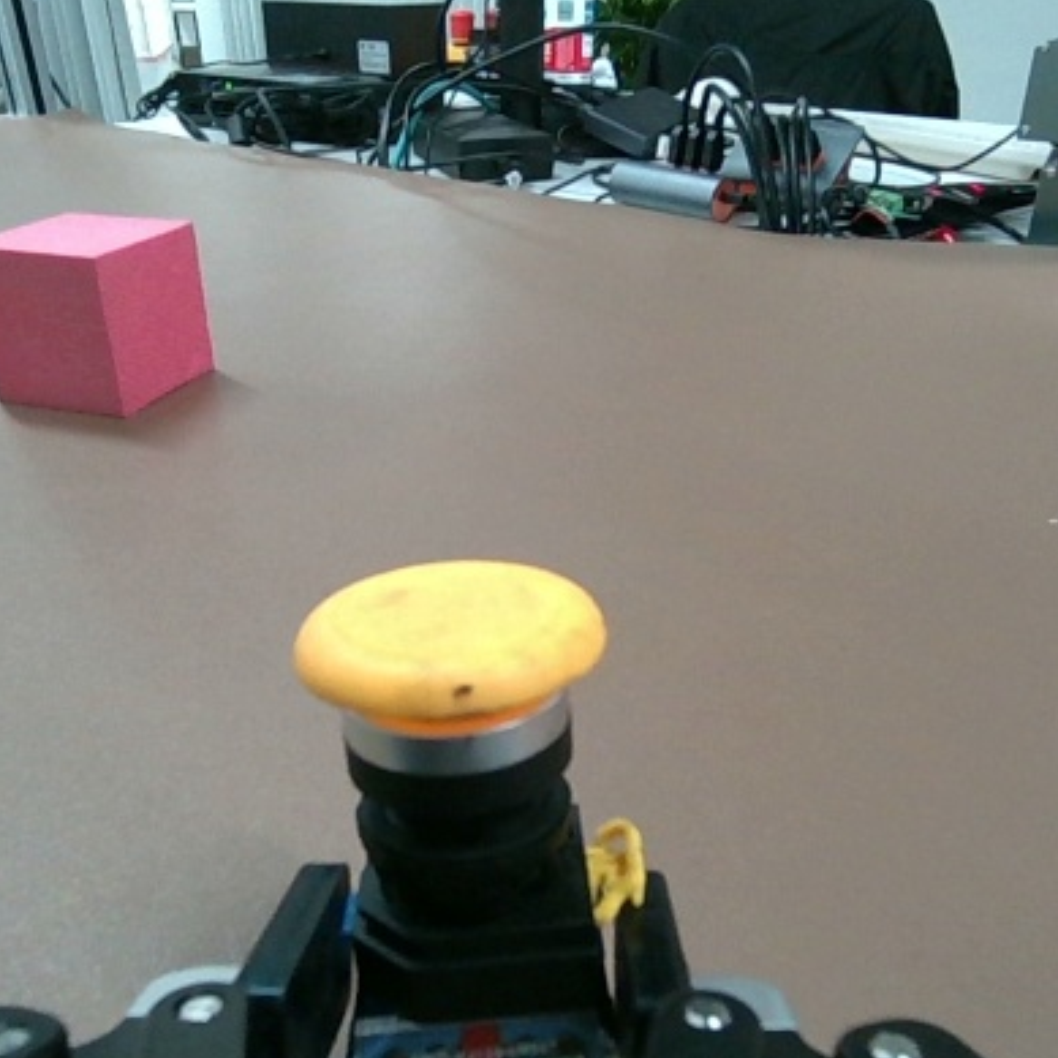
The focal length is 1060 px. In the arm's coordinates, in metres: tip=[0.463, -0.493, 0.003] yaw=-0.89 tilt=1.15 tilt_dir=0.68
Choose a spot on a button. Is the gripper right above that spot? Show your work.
Button: pixel (450, 654)
Spot straight below the gripper: (480, 965)
Error right in the image ~ -0.002 m
Error up in the image ~ -0.012 m (measured in the arm's xy plane; from this camera angle, the point appears above the landing spot)
Image right, in the arm's axes = (cos(yaw), sin(yaw)) = (cos(-0.89), sin(-0.89)) = (0.629, -0.777)
Image up, in the arm's axes = (-sin(yaw), cos(yaw)) = (0.777, 0.629)
Move = error right * image right + error up * image up = -0.002 * (0.629, -0.777) + (-0.012) * (0.777, 0.629) = (-0.011, -0.006) m
Goal = tip + move = (0.463, -0.493) + (-0.011, -0.006) = (0.452, -0.499) m
Length of the move = sqrt((-0.011)**2 + (-0.006)**2) = 0.013 m
Lined up (within 0.02 m)? 0.013 < 0.02, so yes
